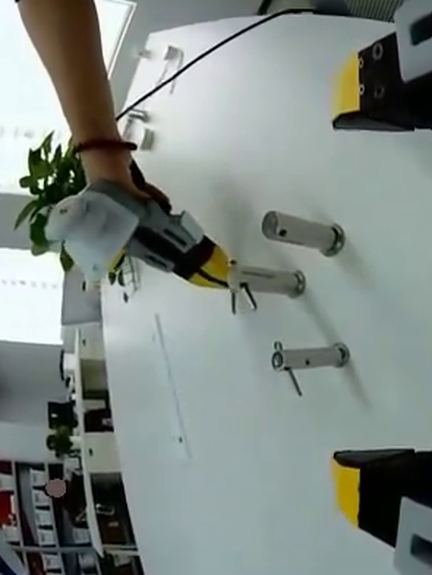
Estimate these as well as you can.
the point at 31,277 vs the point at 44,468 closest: The point at 31,277
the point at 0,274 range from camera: 3.0 metres
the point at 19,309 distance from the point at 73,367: 1.1 metres
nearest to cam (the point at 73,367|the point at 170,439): The point at 170,439
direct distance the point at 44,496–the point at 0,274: 3.5 metres
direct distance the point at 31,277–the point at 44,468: 3.2 metres
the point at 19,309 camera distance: 3.4 metres
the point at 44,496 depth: 3.5 metres
